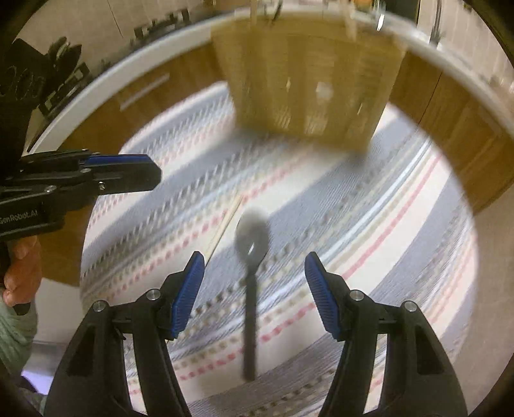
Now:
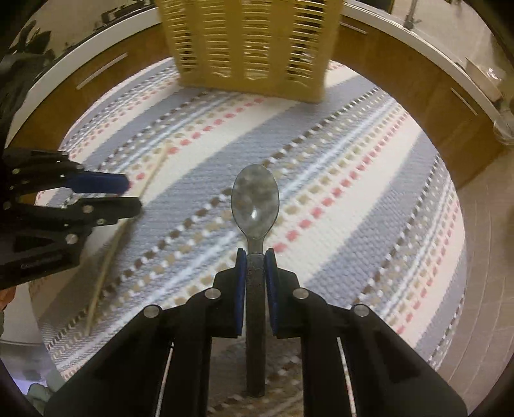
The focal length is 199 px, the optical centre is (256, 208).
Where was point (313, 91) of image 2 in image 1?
[363, 144]
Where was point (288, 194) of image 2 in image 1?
[342, 244]
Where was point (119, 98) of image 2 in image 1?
[174, 127]
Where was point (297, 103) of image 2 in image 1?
[348, 155]
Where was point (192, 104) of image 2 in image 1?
[255, 148]
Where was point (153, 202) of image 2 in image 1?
[231, 246]
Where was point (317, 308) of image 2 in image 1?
on the gripper
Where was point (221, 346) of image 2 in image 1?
[285, 358]
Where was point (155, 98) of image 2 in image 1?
[215, 136]
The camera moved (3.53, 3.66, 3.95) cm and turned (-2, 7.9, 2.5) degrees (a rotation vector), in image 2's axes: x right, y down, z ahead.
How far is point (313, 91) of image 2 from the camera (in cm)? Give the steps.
In image 1: (363, 144)
Lens distortion: too large to triangulate
Depth ~ 17.8 cm
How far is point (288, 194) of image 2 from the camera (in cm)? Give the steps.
In image 1: (342, 244)
Lens distortion: too large to triangulate
Depth ~ 15.0 cm
